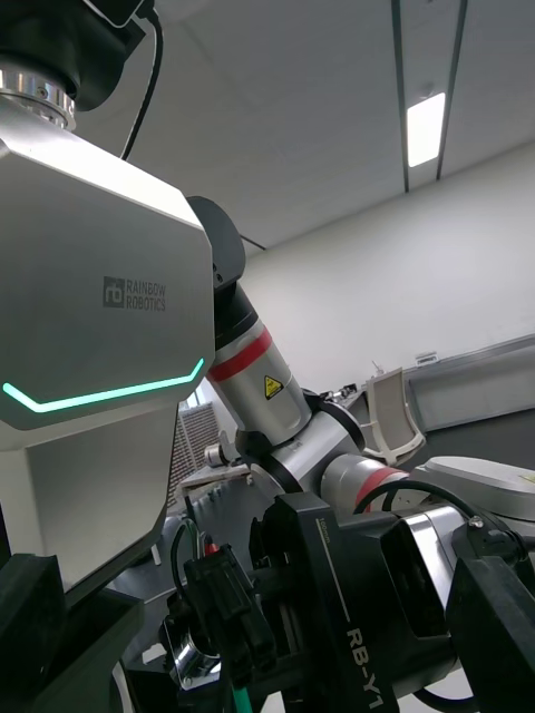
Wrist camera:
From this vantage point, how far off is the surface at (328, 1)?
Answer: 2.38 m
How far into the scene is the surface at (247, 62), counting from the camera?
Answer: 2.67 m
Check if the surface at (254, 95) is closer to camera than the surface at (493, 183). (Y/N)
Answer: Y
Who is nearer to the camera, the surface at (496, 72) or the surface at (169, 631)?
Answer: the surface at (169, 631)
